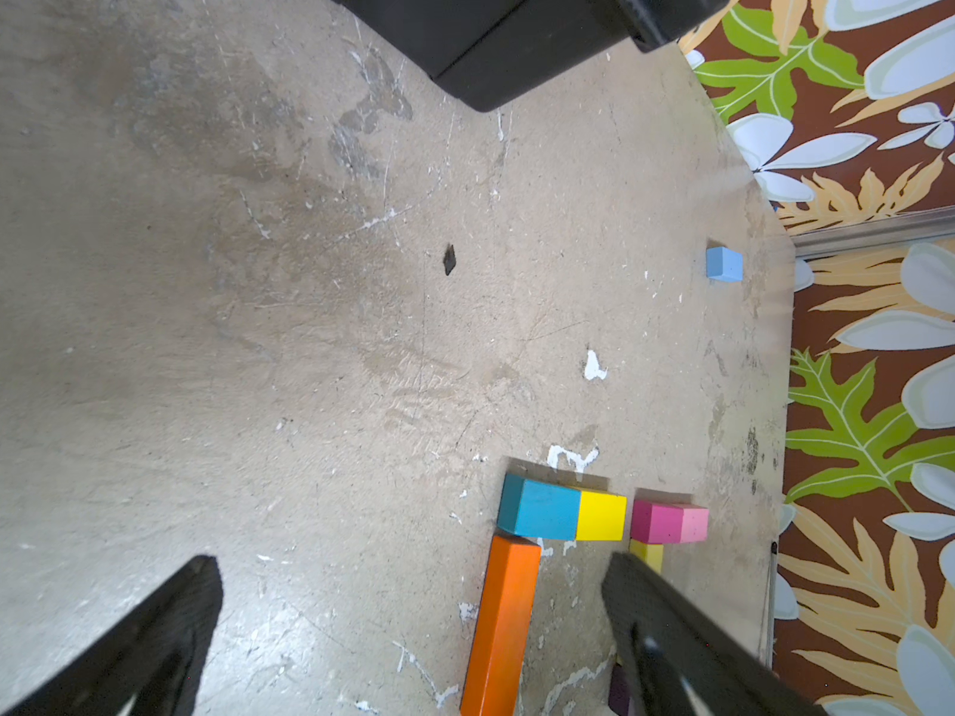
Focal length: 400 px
What about the teal block at (x=536, y=508), within 6.5 centimetres of the jaw tips?
=> No
camera to the yellow block at (x=600, y=508) distance pls
In cm, please. Roughly is fine.
=> About 28 centimetres
Looking at the gripper, is the yellow block at (x=600, y=508) off to its left or its right?
=> Right
Which direction, left or right, aligns the end effector with the magenta block at (x=664, y=523)?
=> Right
Distance the end effector must still advance to draw level with the magenta block at (x=664, y=523) in cm? Roughly is fine.
=> About 17 centimetres
